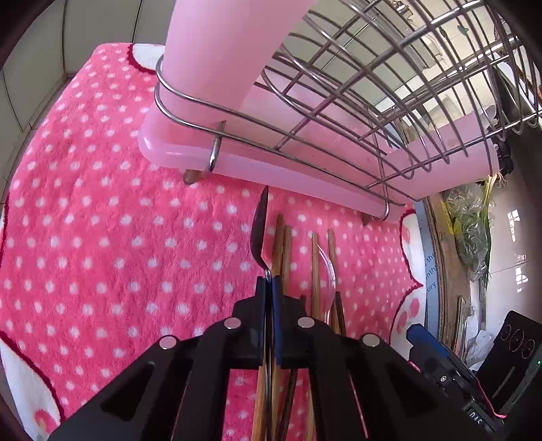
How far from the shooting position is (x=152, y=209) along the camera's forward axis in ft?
0.400

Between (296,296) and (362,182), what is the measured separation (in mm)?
113

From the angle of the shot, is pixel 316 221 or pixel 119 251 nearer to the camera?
pixel 119 251

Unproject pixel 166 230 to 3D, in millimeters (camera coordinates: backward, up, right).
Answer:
(-123, 0, -66)

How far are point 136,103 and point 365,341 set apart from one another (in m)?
0.219

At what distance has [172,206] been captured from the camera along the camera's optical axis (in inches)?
5.07

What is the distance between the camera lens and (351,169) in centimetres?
16.3

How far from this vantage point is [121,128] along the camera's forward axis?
11.7cm

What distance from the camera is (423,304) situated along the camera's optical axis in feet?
0.803

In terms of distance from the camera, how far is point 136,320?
0.321ft

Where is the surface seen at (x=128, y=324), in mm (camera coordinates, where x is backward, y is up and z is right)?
(-94, -56, -84)

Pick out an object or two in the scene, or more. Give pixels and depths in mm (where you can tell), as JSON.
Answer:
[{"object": "dark metal spoon", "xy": [259, 231], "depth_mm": 129}, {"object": "pink drip tray", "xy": [271, 170], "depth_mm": 133}, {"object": "clear plastic spoon", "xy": [328, 268]}]

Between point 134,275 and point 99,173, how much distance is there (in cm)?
7.6

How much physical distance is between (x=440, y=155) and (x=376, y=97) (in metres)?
1.029

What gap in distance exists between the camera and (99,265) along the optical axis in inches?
3.71

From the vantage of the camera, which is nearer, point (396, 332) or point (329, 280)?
point (329, 280)

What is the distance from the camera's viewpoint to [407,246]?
0.267 m

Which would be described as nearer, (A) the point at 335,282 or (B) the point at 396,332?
(A) the point at 335,282
